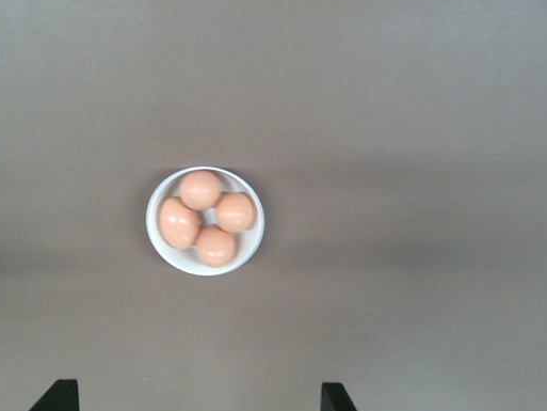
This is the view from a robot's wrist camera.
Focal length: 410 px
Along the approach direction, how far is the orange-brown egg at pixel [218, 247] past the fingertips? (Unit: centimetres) 27.1 cm.
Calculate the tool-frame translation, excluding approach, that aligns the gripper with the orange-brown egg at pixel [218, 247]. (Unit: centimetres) Right: 0.0 cm, up: 2.2 cm.
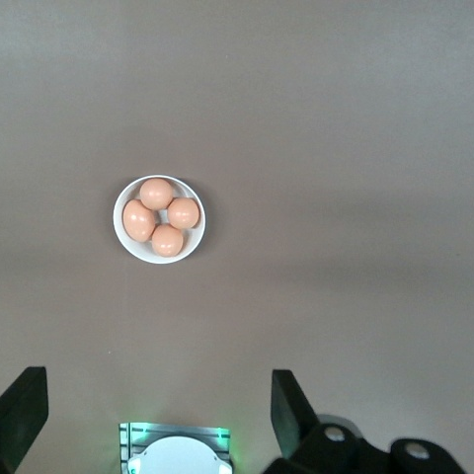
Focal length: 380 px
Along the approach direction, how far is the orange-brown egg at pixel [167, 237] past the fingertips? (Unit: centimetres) 33.7 cm.
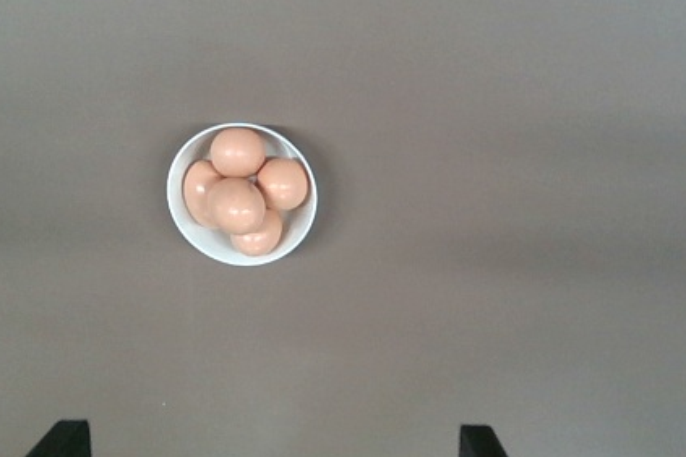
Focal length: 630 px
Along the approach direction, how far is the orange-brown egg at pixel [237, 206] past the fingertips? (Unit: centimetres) 31.8 cm.
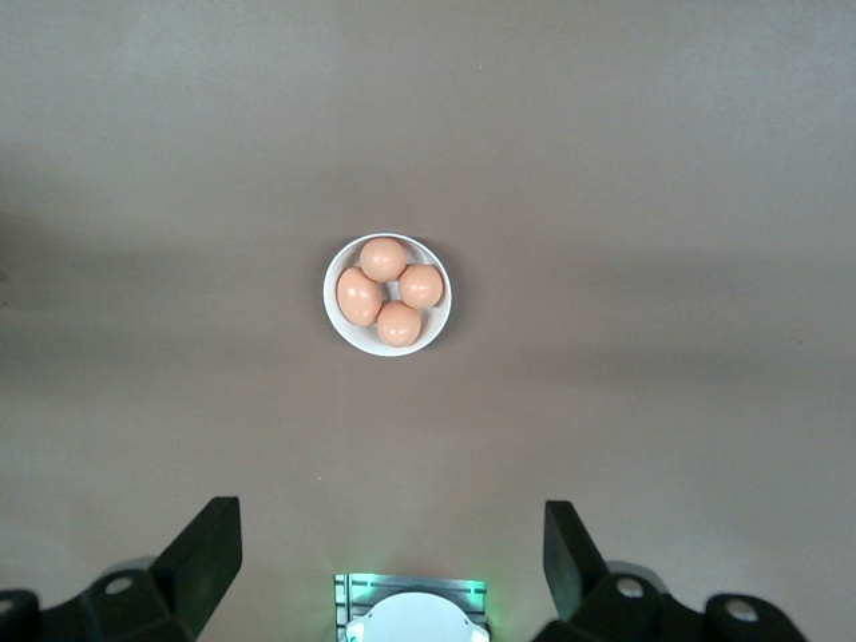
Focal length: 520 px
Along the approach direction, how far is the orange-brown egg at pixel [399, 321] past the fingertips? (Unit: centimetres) 32.4 cm.
